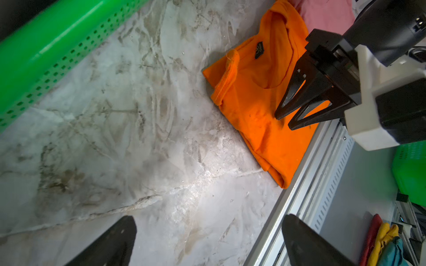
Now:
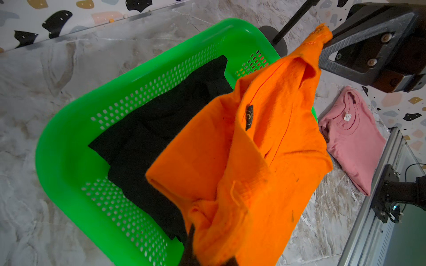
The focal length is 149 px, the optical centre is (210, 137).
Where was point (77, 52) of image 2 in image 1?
out of view
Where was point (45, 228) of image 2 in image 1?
out of view
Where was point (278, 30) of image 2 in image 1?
out of view
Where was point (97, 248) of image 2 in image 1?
out of view
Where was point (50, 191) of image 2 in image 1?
out of view
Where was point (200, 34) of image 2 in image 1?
out of view
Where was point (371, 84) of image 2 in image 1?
moved
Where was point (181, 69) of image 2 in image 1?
out of view
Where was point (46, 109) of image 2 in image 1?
out of view
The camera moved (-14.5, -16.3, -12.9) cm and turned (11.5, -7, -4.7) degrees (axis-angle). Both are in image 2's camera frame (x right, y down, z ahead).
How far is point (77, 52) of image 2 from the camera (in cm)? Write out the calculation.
In image 1: out of view, so can't triangulate
Depth: about 24.5 cm
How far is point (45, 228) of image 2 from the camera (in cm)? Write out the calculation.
In image 1: out of view, so can't triangulate
Depth: about 19.5 cm
